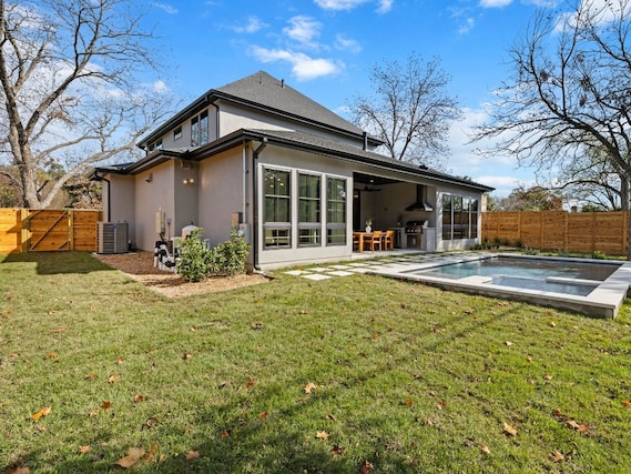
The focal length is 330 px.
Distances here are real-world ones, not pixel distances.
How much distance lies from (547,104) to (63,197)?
1258 inches

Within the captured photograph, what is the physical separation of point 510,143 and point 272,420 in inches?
512

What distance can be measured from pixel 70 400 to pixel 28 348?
1512 millimetres

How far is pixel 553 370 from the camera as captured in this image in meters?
2.86

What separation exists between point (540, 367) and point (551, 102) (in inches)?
467

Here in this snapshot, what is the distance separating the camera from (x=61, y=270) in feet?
27.8

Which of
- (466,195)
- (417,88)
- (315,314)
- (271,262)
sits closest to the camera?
(315,314)

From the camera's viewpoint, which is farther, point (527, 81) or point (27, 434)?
point (527, 81)

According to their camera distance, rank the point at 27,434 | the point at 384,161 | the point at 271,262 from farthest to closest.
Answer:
the point at 384,161 > the point at 271,262 > the point at 27,434

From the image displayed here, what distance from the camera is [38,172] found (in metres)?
24.8

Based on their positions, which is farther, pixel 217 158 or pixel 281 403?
pixel 217 158

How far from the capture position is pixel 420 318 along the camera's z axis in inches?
171

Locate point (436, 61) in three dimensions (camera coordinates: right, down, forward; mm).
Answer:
(8168, -11803, 22133)

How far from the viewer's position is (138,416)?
232cm

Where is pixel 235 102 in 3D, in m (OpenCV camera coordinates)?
(-2.49, -4.23, 10.62)

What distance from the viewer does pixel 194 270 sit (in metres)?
6.79

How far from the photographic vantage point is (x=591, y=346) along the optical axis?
336cm

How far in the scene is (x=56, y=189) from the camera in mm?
18764

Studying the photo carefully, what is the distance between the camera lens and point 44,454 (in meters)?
1.97

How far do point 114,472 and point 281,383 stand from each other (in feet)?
3.95

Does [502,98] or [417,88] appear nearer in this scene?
[502,98]

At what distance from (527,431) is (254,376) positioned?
2.02m

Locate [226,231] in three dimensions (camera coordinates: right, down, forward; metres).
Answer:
(-2.30, -0.15, 8.81)
